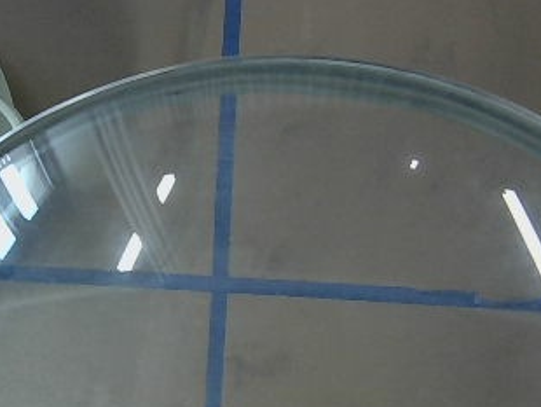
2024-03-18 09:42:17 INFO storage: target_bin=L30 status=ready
is the spot seen at (332, 245) further away than 73 cm from cam
no
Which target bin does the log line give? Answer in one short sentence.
The target bin is L30.
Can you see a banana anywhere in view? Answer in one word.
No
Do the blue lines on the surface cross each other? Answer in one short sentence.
Yes, the blue lines cross each other.
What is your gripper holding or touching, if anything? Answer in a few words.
Nothing that can be seen
